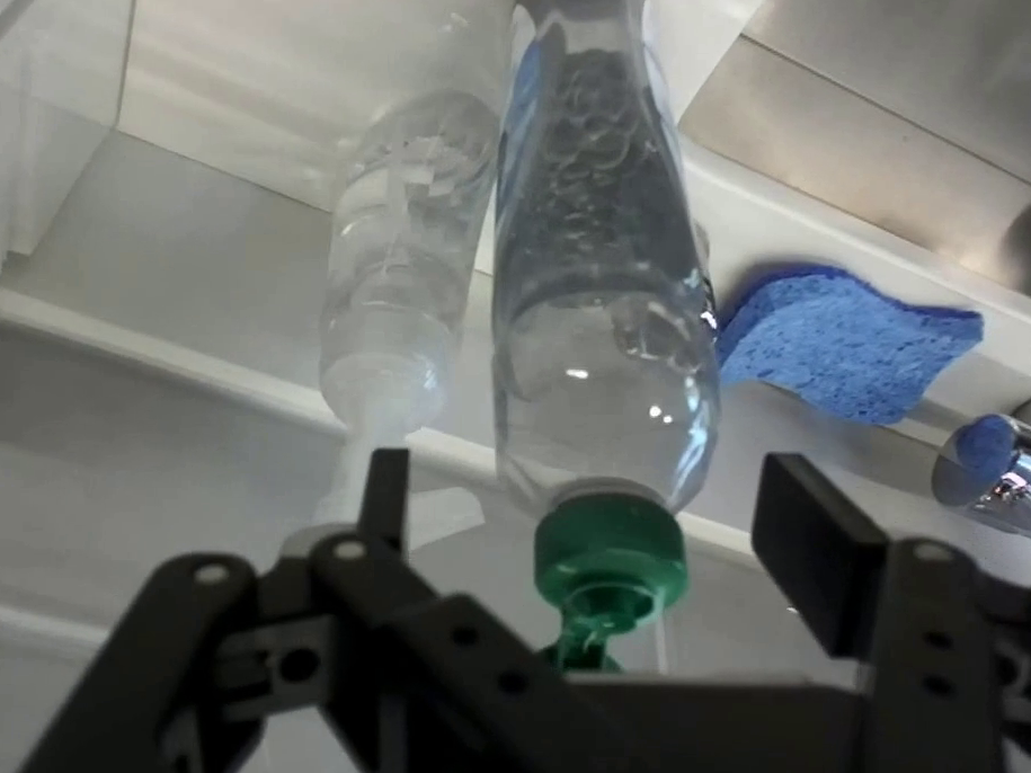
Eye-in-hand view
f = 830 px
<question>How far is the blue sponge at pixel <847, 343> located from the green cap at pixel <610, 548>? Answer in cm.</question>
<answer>Roughly 28.2 cm</answer>
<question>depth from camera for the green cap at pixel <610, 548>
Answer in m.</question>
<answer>Roughly 0.159 m</answer>
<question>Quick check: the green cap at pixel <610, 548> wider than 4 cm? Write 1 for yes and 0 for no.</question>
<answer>0</answer>
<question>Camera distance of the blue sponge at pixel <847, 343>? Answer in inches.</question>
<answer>Roughly 15.1 in</answer>
